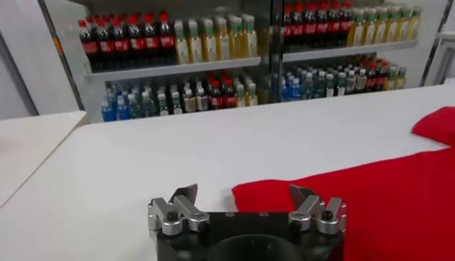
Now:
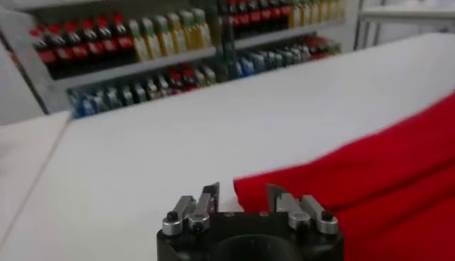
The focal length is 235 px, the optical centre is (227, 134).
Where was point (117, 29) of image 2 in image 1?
[161, 27]
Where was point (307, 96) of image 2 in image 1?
[380, 142]
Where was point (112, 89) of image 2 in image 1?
[147, 87]
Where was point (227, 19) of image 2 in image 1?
[278, 29]
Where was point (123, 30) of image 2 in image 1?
[166, 29]
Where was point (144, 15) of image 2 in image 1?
[191, 16]
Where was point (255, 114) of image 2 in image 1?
[303, 157]
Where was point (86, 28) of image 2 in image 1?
[131, 23]
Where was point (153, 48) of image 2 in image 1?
[195, 51]
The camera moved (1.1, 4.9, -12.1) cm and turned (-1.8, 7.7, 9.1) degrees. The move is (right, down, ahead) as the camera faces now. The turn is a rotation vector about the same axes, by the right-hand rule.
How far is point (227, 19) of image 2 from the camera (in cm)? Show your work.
In image 1: (278, 29)
Lens distortion: small
Corrected for the turn = (278, 29) rotated by (1.8, -7.7, -9.1) degrees = (229, 17)
Shift in x = 229 - 227 = 2 px, too small to triangulate
Estimated depth ≈ 122.4 cm
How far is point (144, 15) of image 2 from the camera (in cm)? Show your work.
In image 1: (191, 16)
Lens distortion: small
Corrected for the turn = (191, 16) rotated by (1.8, -7.7, -9.1) degrees = (137, 12)
Shift in x = 137 - 144 = -7 px, too small to triangulate
Estimated depth ≈ 145.1 cm
